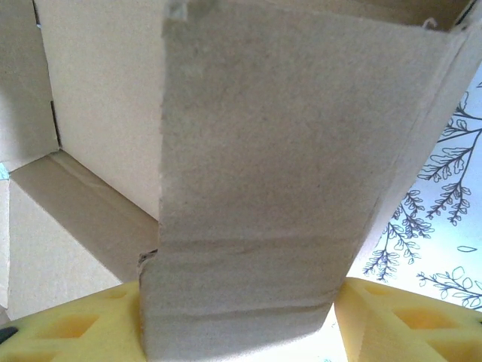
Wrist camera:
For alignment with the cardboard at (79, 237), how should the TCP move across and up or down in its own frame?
left by 0.116 m, then down by 0.052 m
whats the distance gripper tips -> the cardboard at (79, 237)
0.163 m
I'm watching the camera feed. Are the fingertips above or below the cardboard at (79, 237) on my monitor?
below
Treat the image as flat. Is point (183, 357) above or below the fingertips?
below
